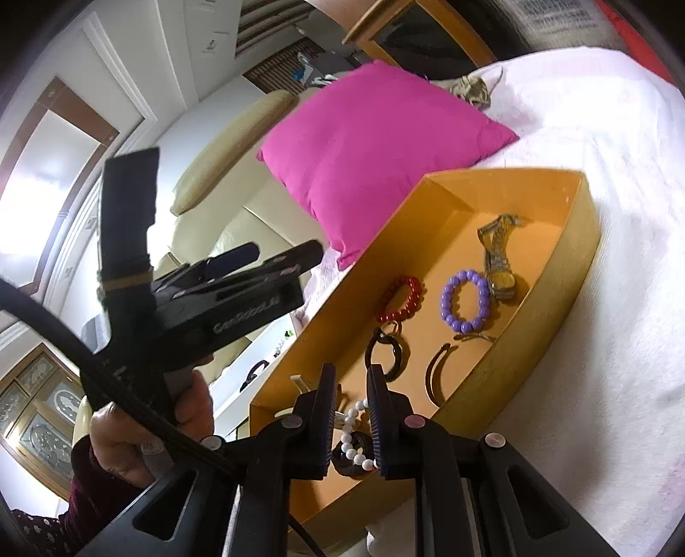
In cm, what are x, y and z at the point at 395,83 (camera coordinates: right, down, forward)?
(9.1, -40.9, 36.0)

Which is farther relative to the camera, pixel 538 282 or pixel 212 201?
pixel 212 201

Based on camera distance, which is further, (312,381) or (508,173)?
(312,381)

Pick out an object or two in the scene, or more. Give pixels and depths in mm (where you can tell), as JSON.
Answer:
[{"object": "metal watch", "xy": [497, 257], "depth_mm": 201}, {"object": "magenta pillow", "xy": [364, 154], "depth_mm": 367}, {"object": "black ring", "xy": [385, 354]}, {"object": "red bead bracelet", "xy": [403, 300]}, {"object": "white tray", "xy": [257, 369]}, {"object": "white pearl bracelet", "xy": [353, 433]}]

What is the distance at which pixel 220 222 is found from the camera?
626 mm

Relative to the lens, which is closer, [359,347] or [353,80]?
[359,347]

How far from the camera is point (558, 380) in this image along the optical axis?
11.5 centimetres

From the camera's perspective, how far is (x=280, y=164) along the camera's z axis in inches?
17.91

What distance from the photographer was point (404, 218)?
0.947 feet

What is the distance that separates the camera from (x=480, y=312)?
0.186 m

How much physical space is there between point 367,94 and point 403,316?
0.408 meters

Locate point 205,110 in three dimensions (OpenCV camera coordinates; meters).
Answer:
(-2.269, -3.072, 2.927)

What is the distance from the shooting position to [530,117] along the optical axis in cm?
30.7

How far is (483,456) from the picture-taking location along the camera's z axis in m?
0.061

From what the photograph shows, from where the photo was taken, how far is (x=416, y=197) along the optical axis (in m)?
0.283

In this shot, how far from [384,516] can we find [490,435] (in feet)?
0.491

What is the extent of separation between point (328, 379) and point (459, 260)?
197 millimetres

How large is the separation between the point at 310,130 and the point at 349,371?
1.352ft
